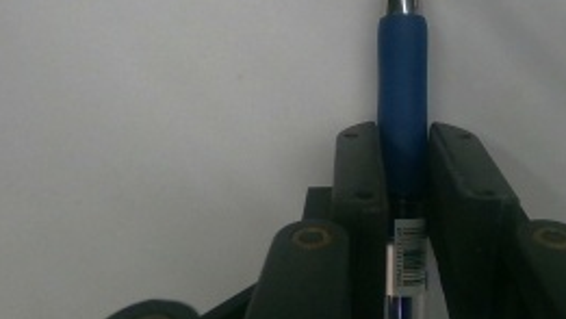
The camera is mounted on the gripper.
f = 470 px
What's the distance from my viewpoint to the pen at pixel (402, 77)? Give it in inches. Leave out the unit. 3.3
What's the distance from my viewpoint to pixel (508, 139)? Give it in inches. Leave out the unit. 4.1
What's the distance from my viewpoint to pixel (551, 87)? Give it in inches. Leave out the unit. 4.1
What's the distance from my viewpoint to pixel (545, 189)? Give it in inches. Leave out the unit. 4.1
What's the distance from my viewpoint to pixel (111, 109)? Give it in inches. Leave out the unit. 4.8
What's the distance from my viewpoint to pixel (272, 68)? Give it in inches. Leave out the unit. 4.5
